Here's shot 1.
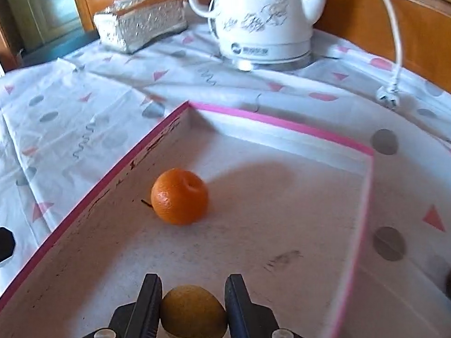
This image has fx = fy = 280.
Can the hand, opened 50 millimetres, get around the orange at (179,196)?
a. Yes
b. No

a.

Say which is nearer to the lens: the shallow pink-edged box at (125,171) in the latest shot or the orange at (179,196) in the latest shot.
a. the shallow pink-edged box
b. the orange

b.

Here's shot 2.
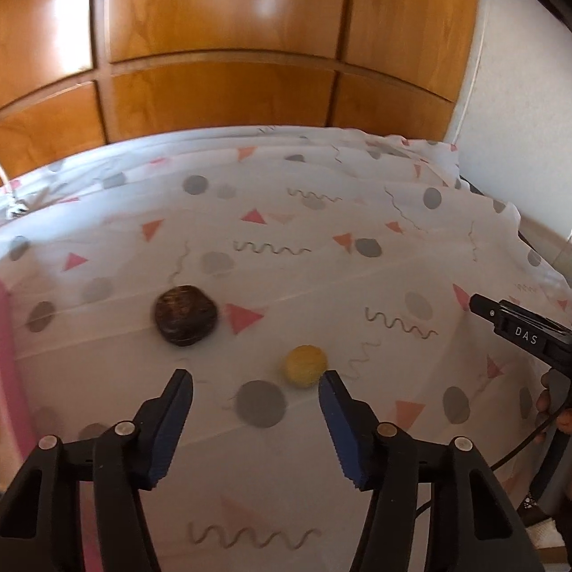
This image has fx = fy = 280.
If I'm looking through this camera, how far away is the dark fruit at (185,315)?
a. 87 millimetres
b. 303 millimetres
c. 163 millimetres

c.

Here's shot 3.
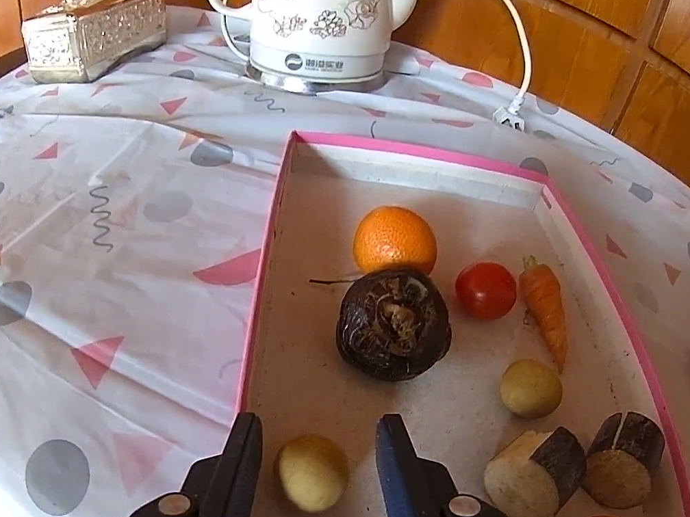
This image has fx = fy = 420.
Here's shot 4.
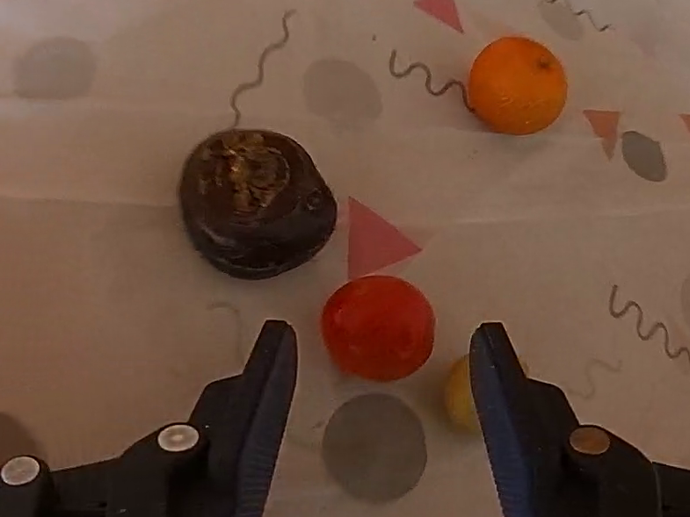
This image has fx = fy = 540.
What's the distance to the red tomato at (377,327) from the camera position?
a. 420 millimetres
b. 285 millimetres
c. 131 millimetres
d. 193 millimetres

c.

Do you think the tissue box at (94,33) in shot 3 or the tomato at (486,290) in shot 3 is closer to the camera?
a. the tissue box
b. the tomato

b.

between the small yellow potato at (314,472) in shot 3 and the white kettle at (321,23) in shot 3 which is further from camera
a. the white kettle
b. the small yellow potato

a.

